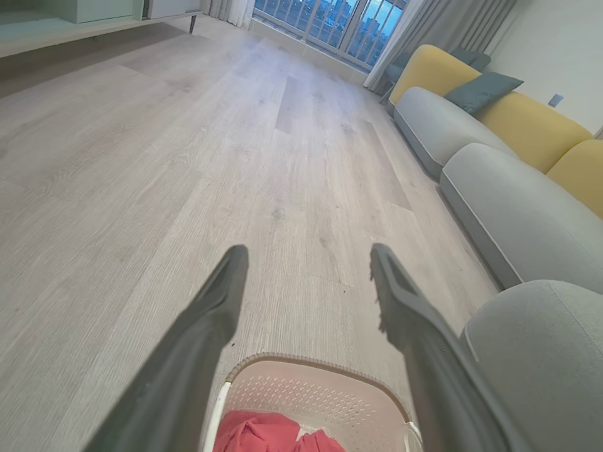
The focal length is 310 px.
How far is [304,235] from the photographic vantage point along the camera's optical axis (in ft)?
3.27

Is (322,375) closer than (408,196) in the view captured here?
Yes

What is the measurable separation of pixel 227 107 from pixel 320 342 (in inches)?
48.80

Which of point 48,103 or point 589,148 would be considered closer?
point 48,103

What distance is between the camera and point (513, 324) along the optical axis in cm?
63.1

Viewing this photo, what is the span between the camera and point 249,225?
0.92 meters

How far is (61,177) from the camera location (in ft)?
2.54

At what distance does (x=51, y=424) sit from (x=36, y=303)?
8.38 inches

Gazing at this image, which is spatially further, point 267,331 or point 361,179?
point 361,179

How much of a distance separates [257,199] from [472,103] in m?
2.26

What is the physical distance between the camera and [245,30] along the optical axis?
126.37 inches

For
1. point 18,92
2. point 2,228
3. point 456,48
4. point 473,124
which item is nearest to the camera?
point 2,228

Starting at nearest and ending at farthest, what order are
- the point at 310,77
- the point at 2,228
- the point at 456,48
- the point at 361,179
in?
the point at 2,228 < the point at 361,179 < the point at 310,77 < the point at 456,48

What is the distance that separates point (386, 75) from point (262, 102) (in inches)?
89.91

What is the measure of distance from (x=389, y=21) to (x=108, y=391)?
431.5cm

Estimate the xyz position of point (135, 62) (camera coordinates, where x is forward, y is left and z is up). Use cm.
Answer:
(147.6, 80.2, 79.3)

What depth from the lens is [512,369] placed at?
1.965ft

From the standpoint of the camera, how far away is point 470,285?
3.746 feet

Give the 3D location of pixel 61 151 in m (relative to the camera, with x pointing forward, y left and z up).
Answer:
(0.843, 0.652, 0.203)

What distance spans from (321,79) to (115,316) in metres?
2.83

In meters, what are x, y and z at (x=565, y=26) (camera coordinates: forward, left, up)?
(2.343, -2.256, 1.715)

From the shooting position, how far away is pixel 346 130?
79.08 inches

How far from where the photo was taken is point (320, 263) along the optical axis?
2.996 feet
